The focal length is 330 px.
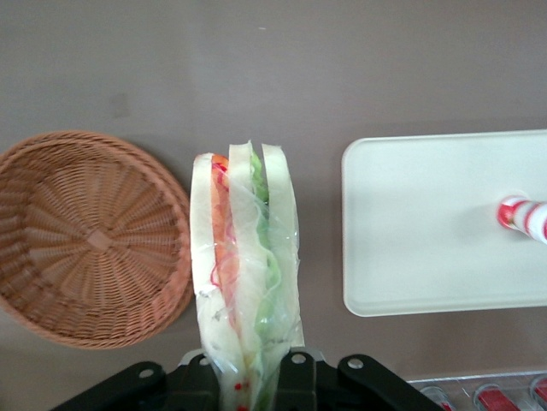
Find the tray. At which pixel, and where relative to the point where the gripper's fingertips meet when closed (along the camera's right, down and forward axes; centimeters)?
(411,230), offset (21.0, -2.3, 32.1)

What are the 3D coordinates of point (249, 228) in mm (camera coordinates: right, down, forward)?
(-12, 8, 148)

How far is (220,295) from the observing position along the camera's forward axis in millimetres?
134

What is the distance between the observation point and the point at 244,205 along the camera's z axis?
0.15 metres

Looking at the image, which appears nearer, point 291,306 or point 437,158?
point 291,306

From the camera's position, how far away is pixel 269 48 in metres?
0.44

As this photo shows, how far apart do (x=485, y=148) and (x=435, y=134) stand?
0.246ft

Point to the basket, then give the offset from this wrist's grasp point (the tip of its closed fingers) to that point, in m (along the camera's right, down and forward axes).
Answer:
(85, 239), offset (-0.257, -0.012, 0.300)

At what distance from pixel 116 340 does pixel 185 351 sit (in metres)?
0.11

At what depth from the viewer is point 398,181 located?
1.541 ft

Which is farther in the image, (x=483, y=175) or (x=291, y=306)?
(x=483, y=175)

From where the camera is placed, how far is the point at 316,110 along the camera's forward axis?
452 millimetres

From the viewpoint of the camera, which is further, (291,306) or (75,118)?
(75,118)

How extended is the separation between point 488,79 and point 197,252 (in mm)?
485

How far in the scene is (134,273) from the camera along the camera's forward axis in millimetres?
476

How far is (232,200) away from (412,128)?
15.09 inches

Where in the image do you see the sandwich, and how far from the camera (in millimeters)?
[244, 283], 135 millimeters

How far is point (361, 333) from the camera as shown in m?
0.52

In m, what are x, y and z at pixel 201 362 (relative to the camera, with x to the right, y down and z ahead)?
(-0.026, 0.052, 0.113)

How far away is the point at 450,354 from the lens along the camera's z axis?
1.735 ft
